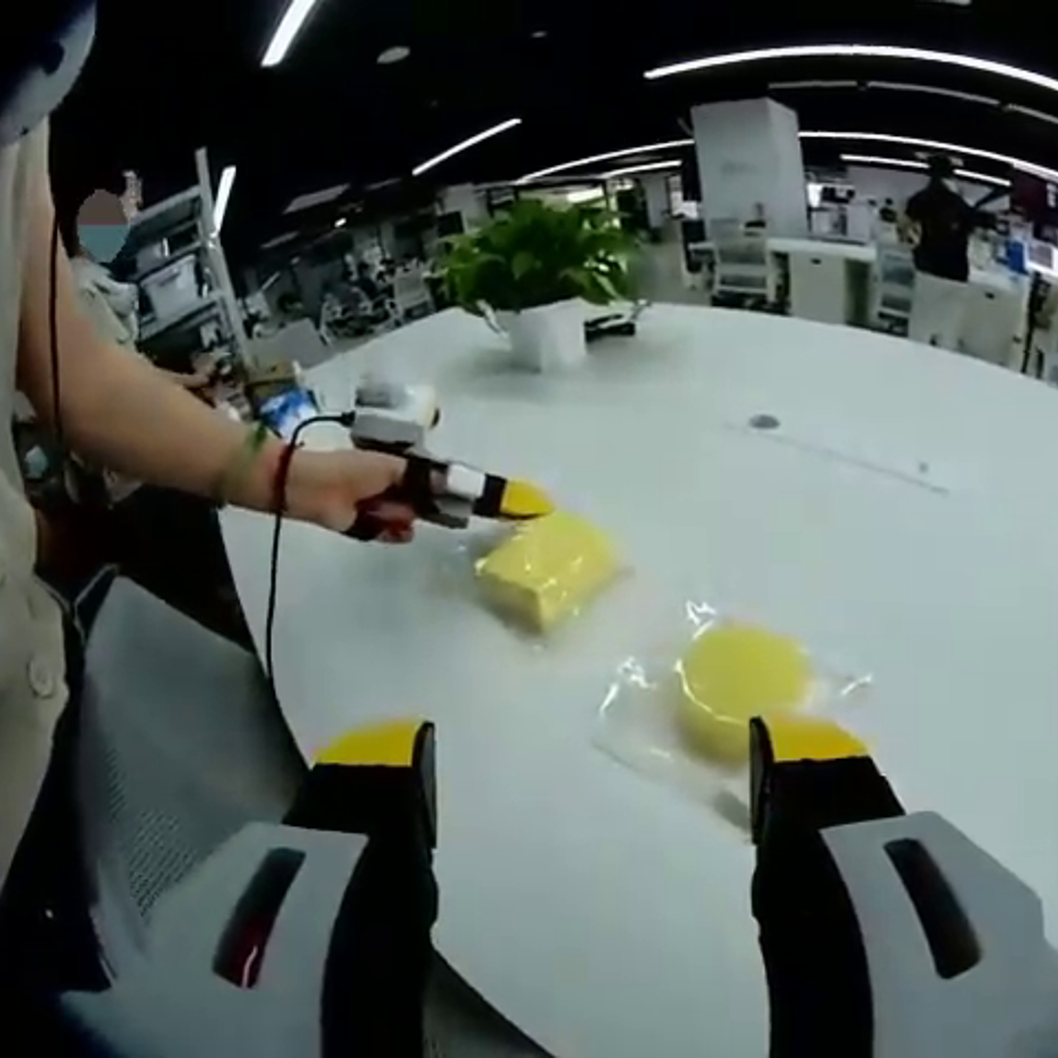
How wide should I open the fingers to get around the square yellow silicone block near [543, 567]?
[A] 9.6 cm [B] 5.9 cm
[A] 9.6 cm
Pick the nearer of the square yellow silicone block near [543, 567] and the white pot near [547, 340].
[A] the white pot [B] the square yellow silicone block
[B] the square yellow silicone block
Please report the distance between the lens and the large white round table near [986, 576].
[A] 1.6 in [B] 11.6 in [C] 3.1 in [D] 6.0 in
[B] 11.6 in
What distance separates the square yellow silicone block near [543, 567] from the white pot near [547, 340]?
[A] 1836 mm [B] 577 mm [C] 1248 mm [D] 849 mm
[B] 577 mm
